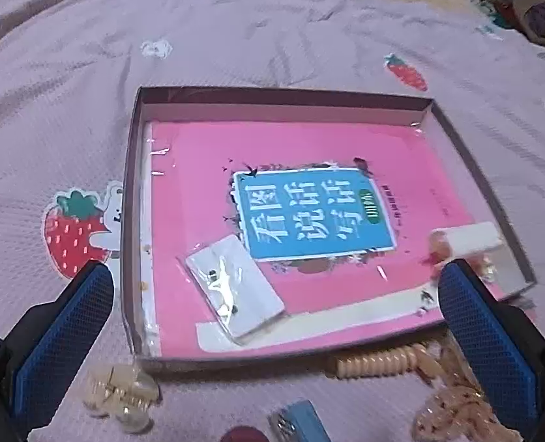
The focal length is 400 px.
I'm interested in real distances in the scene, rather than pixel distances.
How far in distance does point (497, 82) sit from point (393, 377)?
48.2 centimetres

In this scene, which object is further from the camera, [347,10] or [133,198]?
[347,10]

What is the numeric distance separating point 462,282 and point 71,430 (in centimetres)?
21.8

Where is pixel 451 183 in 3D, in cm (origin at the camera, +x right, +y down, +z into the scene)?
(17.7, -3.2, 36.9)

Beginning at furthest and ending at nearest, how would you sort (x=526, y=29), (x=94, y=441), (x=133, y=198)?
1. (x=526, y=29)
2. (x=133, y=198)
3. (x=94, y=441)

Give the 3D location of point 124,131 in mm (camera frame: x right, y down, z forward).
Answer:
(-128, -74, 323)

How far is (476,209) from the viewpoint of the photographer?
13.50 inches

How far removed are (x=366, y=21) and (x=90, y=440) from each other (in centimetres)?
59.4

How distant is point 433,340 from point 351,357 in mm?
72

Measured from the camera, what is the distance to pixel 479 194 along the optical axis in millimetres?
340

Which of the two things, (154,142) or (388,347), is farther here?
(154,142)

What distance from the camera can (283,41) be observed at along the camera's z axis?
0.45 meters

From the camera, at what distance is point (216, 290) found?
25.6 centimetres

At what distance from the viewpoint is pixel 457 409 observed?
0.754ft

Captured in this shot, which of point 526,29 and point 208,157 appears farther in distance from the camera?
point 526,29

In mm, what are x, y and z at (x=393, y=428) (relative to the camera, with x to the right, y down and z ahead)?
(78, 140, 232)

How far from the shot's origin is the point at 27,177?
27.0cm

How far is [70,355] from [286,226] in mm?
229

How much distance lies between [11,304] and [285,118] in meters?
0.28

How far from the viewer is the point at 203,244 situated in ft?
0.93

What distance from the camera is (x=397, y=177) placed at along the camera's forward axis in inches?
14.18

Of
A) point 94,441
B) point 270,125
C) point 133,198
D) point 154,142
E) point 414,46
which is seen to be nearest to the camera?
point 94,441

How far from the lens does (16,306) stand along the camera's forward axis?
0.22 metres
